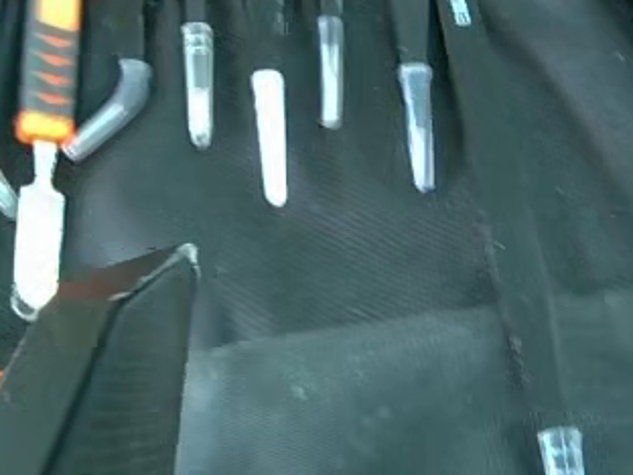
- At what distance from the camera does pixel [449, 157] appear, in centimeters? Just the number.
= 14.5
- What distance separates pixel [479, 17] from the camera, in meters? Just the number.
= 0.156
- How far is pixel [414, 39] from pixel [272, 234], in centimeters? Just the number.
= 4.9
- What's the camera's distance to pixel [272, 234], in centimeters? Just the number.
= 14.0
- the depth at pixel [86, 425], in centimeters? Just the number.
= 6.7
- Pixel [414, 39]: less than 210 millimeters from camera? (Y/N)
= Y
